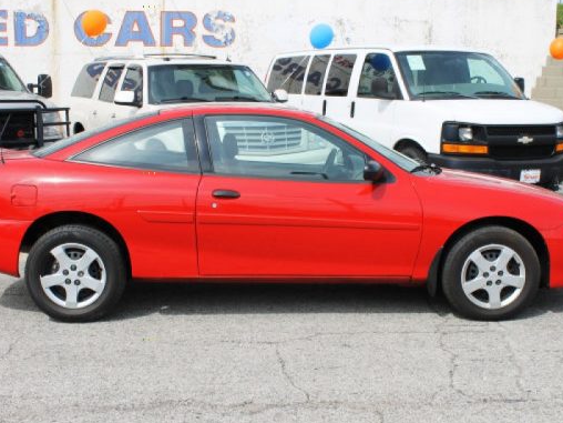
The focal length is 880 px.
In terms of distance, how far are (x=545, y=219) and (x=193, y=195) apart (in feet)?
7.90

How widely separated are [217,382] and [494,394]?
1.51 meters

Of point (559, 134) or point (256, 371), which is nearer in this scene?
point (256, 371)

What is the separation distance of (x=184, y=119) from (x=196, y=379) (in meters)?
1.98

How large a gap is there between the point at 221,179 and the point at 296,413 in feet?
6.47

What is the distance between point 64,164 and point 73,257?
0.64m

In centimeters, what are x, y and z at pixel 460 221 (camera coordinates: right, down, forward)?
(120, 7, 592)

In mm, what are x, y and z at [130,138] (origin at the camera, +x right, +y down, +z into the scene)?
(-1046, -506, 6086)

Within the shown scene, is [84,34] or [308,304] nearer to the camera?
[308,304]

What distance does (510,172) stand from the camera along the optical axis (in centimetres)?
985

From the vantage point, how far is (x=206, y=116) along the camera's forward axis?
6102 millimetres

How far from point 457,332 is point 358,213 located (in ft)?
3.33

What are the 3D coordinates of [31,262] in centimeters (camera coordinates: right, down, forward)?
(-165, 34, 581)

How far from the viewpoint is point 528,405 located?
4588mm

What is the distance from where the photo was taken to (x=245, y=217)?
5.85m

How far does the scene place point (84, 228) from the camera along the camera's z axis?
19.2 feet

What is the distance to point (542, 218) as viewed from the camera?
19.8 feet

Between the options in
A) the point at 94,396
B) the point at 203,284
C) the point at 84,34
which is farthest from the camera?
the point at 84,34

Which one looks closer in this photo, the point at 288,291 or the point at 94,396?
the point at 94,396

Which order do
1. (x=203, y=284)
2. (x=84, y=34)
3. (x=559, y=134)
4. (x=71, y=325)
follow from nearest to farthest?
1. (x=71, y=325)
2. (x=203, y=284)
3. (x=559, y=134)
4. (x=84, y=34)

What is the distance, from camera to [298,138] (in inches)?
239

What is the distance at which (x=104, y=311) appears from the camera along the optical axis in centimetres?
589

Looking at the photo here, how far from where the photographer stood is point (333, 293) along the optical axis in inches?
265
